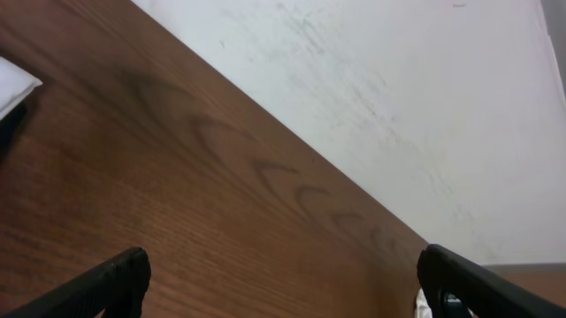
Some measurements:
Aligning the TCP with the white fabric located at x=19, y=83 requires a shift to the left.
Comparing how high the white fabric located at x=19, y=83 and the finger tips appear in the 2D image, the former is higher.
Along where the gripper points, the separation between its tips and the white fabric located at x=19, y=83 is 13 centimetres.
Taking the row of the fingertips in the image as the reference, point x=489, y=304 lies below it.
